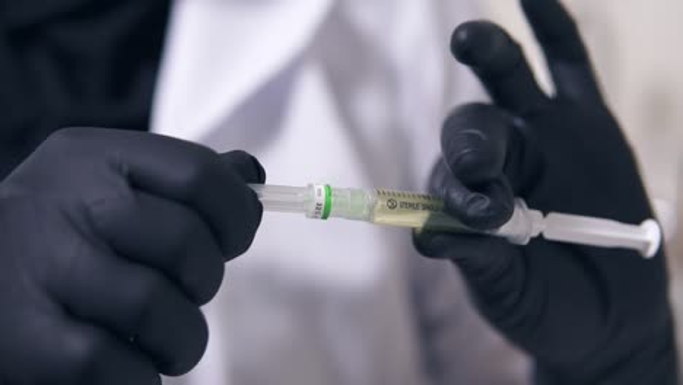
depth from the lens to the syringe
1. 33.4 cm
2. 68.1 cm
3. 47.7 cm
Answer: 1
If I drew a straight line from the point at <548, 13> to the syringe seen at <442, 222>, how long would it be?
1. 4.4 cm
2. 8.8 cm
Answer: 2
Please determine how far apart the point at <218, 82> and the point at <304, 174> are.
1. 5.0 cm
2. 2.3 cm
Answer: 1
